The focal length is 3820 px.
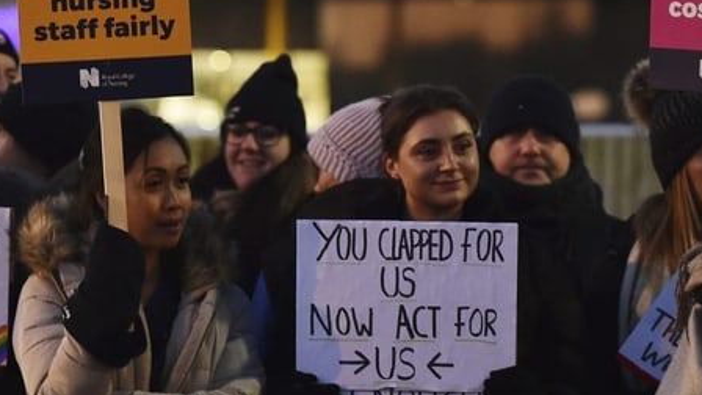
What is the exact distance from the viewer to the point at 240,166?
47.7 ft

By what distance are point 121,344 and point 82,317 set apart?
0.41ft

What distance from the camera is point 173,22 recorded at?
34.2 ft

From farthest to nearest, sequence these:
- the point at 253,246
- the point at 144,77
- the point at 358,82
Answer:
the point at 358,82 → the point at 253,246 → the point at 144,77

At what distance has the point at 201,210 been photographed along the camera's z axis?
435 inches

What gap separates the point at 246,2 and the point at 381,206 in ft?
90.5

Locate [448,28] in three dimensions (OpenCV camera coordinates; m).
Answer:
(0.98, -1.68, 38.06)

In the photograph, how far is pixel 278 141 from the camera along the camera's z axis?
47.6 feet

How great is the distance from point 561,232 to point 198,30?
26.3m

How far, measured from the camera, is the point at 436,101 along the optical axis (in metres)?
11.1

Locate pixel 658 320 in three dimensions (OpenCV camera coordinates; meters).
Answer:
(0.87, 0.35, 10.75)

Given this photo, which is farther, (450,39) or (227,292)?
(450,39)

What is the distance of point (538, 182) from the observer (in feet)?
43.4

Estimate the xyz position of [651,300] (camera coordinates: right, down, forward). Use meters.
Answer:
(0.86, 0.29, 10.98)

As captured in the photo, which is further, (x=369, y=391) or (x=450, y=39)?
(x=450, y=39)

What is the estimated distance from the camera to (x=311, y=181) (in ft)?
45.8

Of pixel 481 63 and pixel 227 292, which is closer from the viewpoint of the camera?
pixel 227 292

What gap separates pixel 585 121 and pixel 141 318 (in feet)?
86.2

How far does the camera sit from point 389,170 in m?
11.4

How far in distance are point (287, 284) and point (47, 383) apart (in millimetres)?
1331

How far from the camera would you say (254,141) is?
47.7ft

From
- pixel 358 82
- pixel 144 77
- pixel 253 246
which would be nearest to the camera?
pixel 144 77

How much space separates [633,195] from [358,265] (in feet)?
33.7
